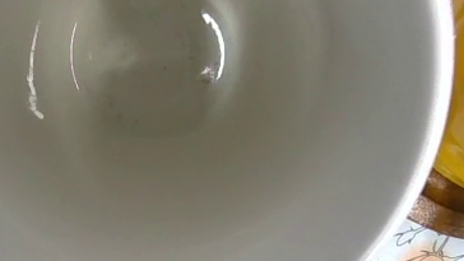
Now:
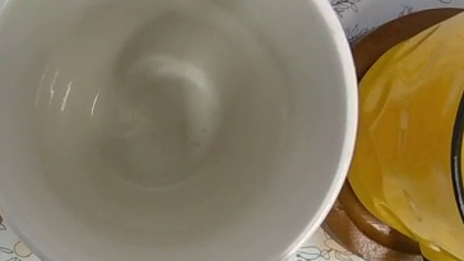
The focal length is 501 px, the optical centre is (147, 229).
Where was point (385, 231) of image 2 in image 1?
[440, 185]
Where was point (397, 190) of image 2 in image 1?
out of view
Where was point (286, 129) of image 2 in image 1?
out of view
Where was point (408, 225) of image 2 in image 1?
out of view
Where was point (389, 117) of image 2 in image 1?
out of view
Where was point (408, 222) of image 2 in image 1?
out of view
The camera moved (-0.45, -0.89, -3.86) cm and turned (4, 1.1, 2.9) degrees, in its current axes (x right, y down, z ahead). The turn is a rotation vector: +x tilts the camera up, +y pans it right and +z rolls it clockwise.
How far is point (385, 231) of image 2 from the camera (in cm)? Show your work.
In image 1: (440, 185)
Lens distortion: small
Without the rotation = (440, 185) rotated by (-4, -1.1, -2.9) degrees = (424, 206)
Shift in x = 424 - 385 = 39 px
Pixels from centre = 424 - 147 = 277 px
Depth = (focal length * move right - pixels from centre * move ahead) / shift = (501 * (-0.45) - 277 * (-3.86)) / 39 = (-225.45 - (-1069.22)) / 39 = 843.77 / 39 = 21.6 cm
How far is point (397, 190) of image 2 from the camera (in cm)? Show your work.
In image 1: out of view, so can't triangulate
Estimated depth: about 16.4 cm
